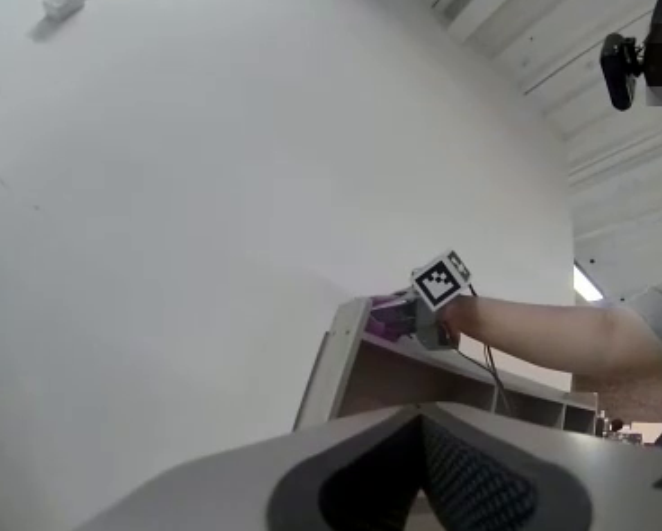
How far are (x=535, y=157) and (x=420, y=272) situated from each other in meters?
1.124

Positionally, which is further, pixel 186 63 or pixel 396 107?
pixel 396 107

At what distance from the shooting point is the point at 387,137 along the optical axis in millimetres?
678

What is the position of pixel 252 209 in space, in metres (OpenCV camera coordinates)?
(-0.150, -0.105, 0.521)

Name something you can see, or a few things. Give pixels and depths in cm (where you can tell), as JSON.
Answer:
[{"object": "shelf", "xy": [349, 368], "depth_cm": 35.6}, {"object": "cloth", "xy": [380, 332]}]

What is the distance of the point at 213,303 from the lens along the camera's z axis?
0.460 m

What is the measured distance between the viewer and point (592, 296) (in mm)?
1769

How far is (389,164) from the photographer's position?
65.6cm

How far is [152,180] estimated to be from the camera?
0.471 meters

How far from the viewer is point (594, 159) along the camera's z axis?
3.905ft

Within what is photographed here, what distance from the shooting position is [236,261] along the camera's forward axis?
1.603ft

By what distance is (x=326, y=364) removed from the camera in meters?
0.418

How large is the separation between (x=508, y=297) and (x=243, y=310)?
2.344 ft

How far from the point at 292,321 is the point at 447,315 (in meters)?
0.272

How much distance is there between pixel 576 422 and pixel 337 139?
43.84 inches

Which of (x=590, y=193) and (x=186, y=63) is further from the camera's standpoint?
(x=590, y=193)

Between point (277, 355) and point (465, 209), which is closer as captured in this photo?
point (277, 355)

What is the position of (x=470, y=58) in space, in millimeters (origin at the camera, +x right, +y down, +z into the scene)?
(598, -992, 986)
